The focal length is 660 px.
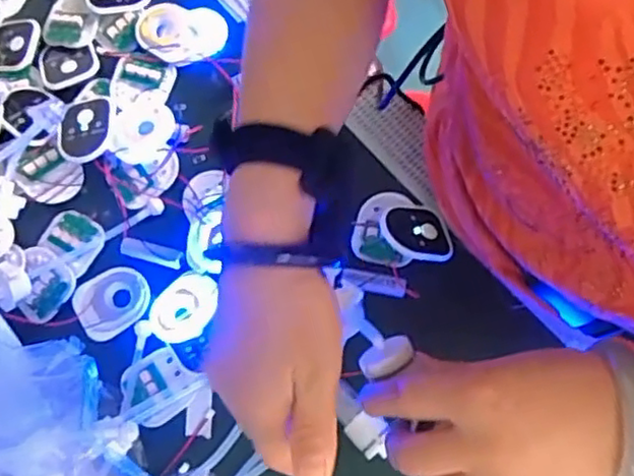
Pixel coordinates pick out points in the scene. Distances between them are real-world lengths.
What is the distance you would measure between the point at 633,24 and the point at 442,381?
0.576ft

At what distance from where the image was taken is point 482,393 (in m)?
0.298

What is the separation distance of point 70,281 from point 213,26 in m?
0.247

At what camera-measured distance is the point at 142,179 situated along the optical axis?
54.4 centimetres

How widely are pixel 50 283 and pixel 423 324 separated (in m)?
0.309

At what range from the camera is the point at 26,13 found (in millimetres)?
591

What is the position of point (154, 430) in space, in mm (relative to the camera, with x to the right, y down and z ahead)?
(-122, 145, 498)

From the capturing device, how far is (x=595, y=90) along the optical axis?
233mm

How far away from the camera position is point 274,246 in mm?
306

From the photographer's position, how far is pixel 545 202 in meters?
0.329

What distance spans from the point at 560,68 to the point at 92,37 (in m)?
0.467

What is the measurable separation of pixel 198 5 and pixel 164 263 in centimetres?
23.7

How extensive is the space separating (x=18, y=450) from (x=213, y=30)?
0.365 metres

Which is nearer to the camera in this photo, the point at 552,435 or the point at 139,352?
the point at 552,435

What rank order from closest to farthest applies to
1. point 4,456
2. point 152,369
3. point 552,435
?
point 552,435 → point 4,456 → point 152,369

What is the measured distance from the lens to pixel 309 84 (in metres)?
0.357

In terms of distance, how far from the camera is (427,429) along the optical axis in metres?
0.323

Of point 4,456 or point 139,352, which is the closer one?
point 4,456

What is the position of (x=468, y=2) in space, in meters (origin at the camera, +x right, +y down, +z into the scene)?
(0.056, -0.086, 0.242)

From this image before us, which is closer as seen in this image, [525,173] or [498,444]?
[498,444]

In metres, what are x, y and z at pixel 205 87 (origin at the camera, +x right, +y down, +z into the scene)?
(-0.098, -0.131, 0.581)

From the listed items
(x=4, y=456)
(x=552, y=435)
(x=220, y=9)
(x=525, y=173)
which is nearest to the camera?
(x=552, y=435)

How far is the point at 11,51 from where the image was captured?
0.582 m
